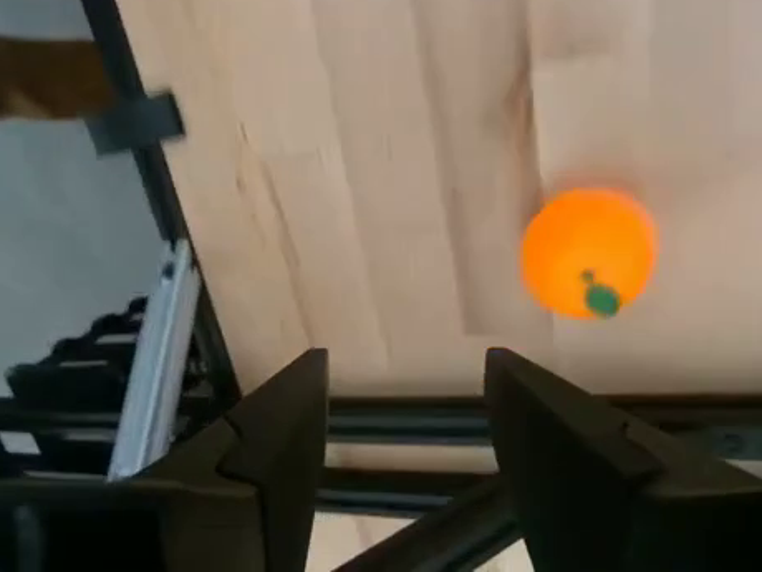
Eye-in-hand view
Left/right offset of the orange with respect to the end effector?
right by 76 mm
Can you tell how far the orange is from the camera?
206 mm
